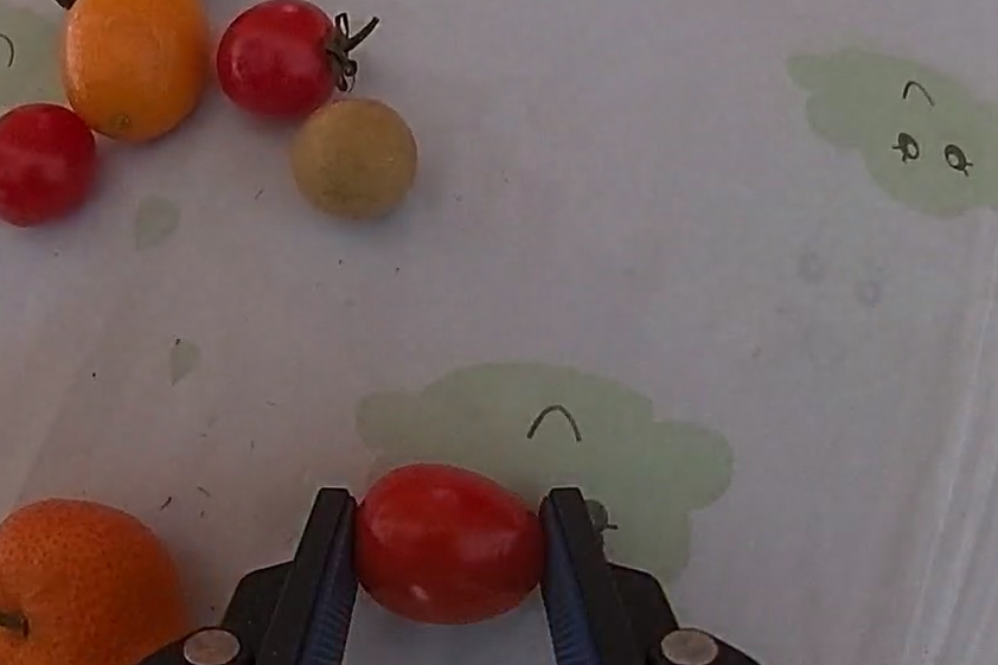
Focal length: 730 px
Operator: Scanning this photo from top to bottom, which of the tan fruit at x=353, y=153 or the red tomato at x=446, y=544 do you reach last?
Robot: The red tomato.
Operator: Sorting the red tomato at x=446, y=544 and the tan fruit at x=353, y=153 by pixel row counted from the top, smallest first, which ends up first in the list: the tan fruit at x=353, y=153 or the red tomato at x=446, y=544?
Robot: The tan fruit.
